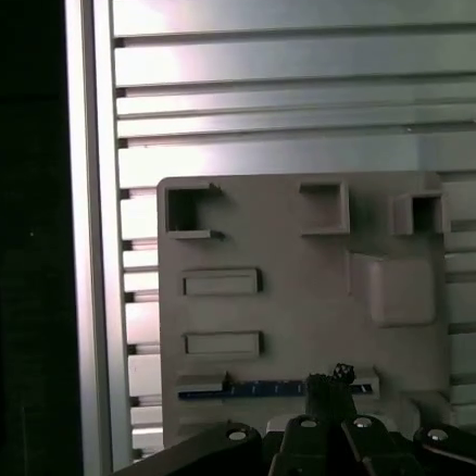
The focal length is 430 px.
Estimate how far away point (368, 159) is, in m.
0.34
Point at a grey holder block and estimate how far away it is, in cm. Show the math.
Position in the image: (395, 286)
Edges: (393, 259), (393, 326)
Apparent span = 326 - 259 = 67 px
Physical span ~ 2.9 cm
Distance = focal length * physical span / apparent span = 430 * 2.9 / 67 = 18.6 cm
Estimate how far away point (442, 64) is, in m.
0.34
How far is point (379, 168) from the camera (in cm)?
33.5
